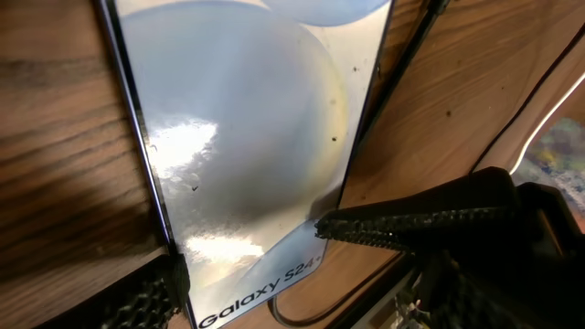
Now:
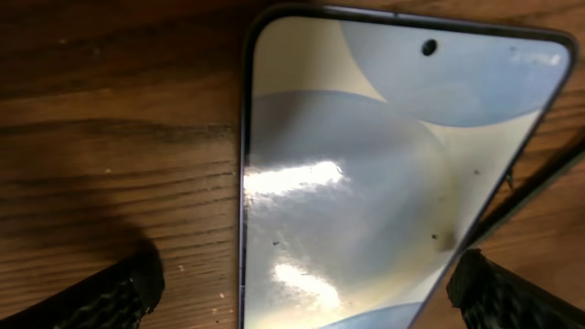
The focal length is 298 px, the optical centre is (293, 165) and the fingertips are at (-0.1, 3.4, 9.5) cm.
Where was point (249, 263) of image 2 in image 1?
[173, 218]
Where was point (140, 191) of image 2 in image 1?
[16, 164]
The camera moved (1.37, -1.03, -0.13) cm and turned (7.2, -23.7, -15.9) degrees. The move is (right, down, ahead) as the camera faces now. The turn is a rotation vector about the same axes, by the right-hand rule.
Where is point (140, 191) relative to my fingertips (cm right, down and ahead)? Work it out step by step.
In image 1: (16, 164)
Lens distortion: small
Corrected for the turn = (16, 164) rotated by (-7.2, 23.7, 15.9) degrees = (192, 153)
Disparity in x = 192 - 140 = 52 px
Pixels from centre = 192 - 293 = -101 px
Depth = (focal length * move right - pixels from centre * move ahead) / disparity = (298 * 1.37 - (-101) * (-0.13)) / 52 = (408.26 - 13.13) / 52 = 395.13 / 52 = 7.6 cm
Right of the camera = (x - centre x) * depth / focal length = (140 - 293) * 7.6 / 298 = -3.9 cm
Down from the camera = (y - centre y) * depth / focal length = (191 - 165) * 7.6 / 298 = 0.7 cm
From the fingertips = (right, down, depth) - fingertips = (-3.9, 0.7, 7.6) - (-0.1, 3.4, 9.5) = (-3.8, -2.7, -1.9) cm
If I closed now, would that point be between the fingertips? no
